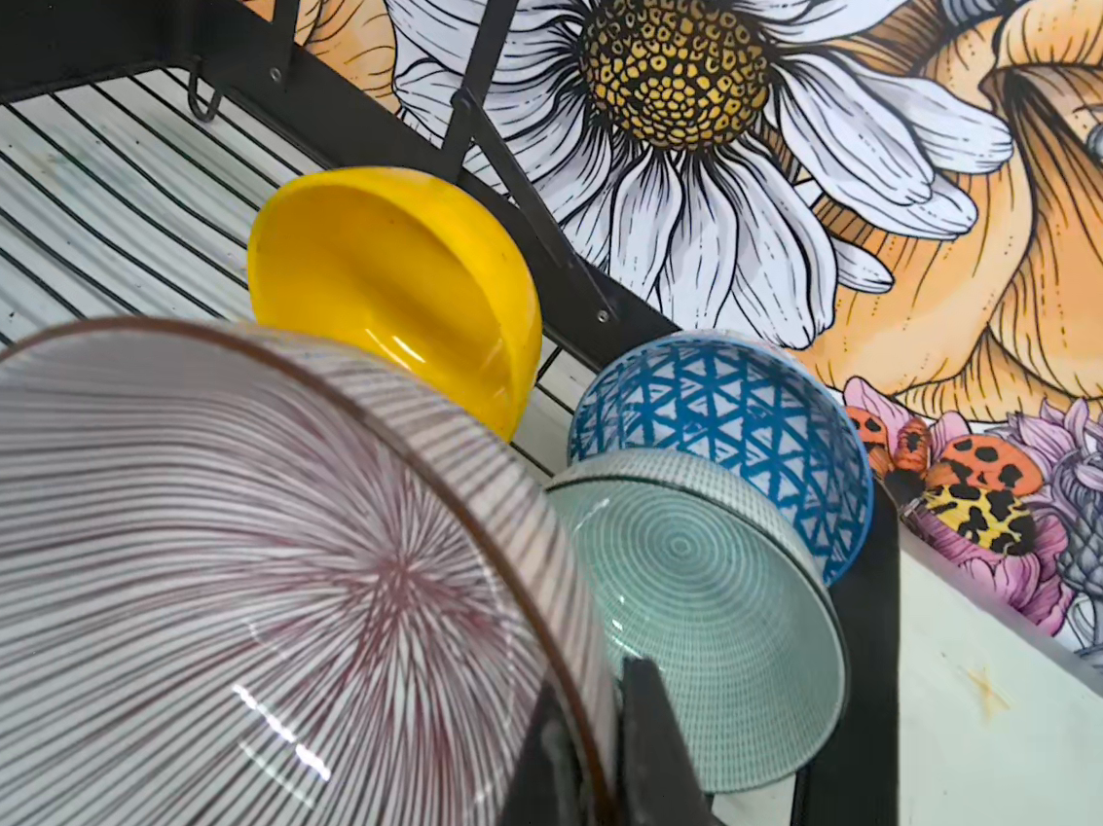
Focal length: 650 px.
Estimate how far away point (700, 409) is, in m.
0.233
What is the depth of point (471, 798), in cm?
12.1
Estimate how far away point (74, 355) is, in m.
0.097
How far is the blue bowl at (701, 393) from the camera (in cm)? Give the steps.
Real size ≈ 10.7 cm
Edge pixels: (602, 371), (872, 501)
Apparent size = √((872 − 602)² + (501 − 371)²) = 300 px
Depth = focal length × real size / apparent size = 650 × 10.7 / 300 = 23.2 cm
